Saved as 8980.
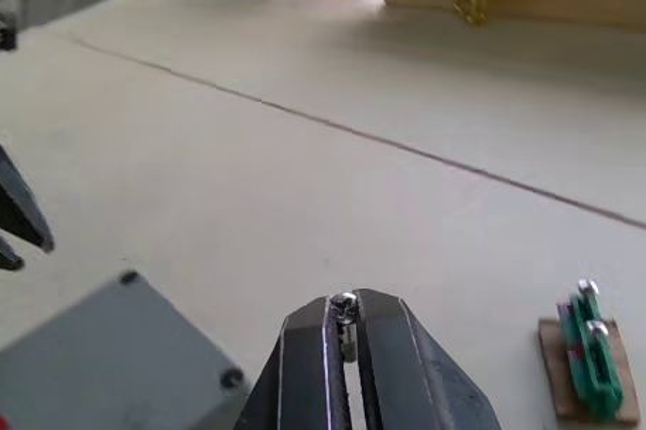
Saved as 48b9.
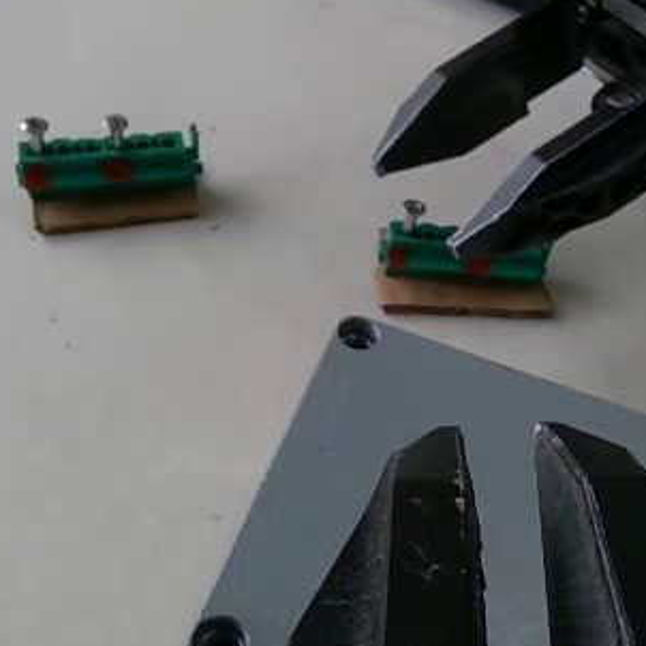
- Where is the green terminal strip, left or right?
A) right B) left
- B)
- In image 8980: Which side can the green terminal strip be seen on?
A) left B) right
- B)
